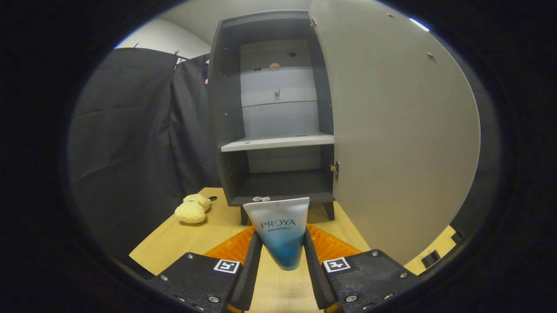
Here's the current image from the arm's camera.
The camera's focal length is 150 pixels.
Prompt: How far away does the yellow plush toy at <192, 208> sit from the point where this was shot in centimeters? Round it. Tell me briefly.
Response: It's 50cm away.

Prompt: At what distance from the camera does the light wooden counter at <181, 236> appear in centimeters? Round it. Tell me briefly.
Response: The light wooden counter at <181, 236> sits about 39cm away.

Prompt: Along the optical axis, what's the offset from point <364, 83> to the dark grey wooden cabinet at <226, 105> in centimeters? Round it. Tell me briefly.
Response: Roughly 25cm farther from the camera.

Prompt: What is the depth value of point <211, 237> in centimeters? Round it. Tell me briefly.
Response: Point <211, 237> sits about 42cm away.

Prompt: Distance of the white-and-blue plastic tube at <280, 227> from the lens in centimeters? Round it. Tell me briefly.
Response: It's roughly 11cm from the lens.

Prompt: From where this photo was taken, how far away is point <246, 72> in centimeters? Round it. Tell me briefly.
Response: 60cm from the camera.

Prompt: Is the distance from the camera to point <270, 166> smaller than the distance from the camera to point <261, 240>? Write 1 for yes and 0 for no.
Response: 0

